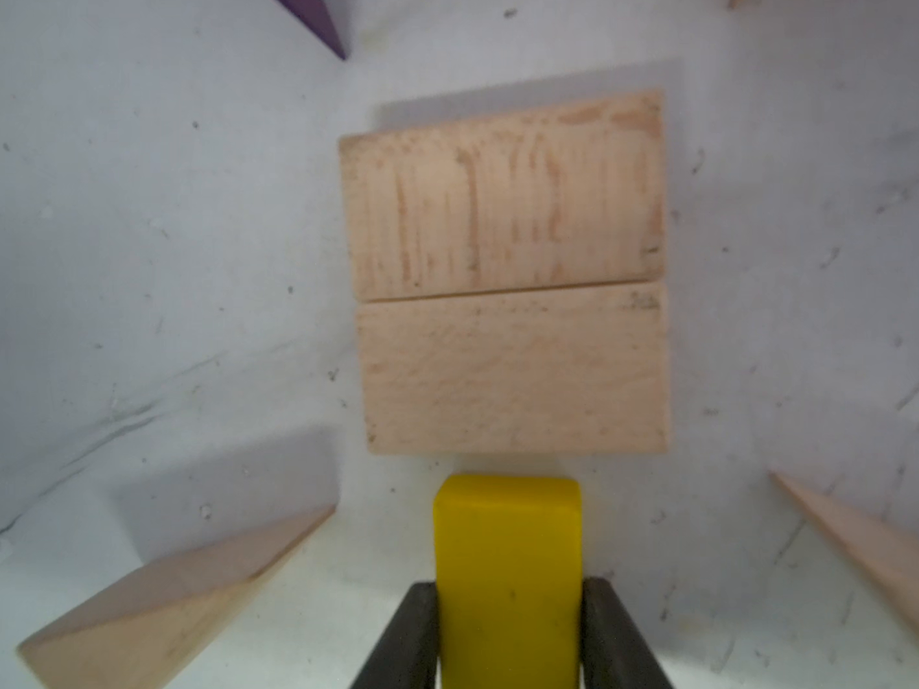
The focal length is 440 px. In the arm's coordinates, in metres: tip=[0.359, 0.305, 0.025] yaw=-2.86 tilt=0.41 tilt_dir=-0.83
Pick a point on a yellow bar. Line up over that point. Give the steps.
Yellow bar: at (507, 522)
Going straight down, the gripper lands at: (509, 607)
Gap right in the image ≈ 0.000 m
Gap up in the image ≈ 0.022 m
Image right, in the arm's axes = (cos(yaw), sin(yaw)) = (cos(-2.86), sin(-2.86)) = (-0.961, -0.278)
Image up, in the arm's axes = (-sin(yaw), cos(yaw)) = (0.278, -0.961)
Move = gap right * image right + gap up * image up = 0.000 * (-0.961, -0.278) + 0.022 * (0.278, -0.961) = (0.006, -0.021) m
Goal = tip + move = (0.359, 0.305) + (0.006, -0.021) = (0.365, 0.284) m
Distance to move = sqrt(0.006^2 + (-0.021)^2) = 0.022 m
Lined up to begin with (within 0.02 m)? 0.022 >= 0.02, so no
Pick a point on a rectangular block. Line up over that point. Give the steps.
Rectangular block: at (515, 201)
Going straight down, the gripper lands at: (509, 607)
Gap right in the image ≈ 0.002 m
Gap up in the image ≈ 0.079 m
Image right, in the arm's axes = (cos(yaw), sin(yaw)) = (cos(-2.86), sin(-2.86)) = (-0.961, -0.278)
Image up, in the arm's axes = (-sin(yaw), cos(yaw)) = (0.278, -0.961)
Move = gap right * image right + gap up * image up = 0.002 * (-0.961, -0.278) + 0.079 * (0.278, -0.961) = (0.020, -0.076) m
Goal = tip + move = (0.359, 0.305) + (0.020, -0.076) = (0.379, 0.229) m
Distance to move = sqrt(0.020^2 + (-0.076)^2) = 0.079 m
Lined up to begin with (within 0.02 m)? 0.079 >= 0.02, so no
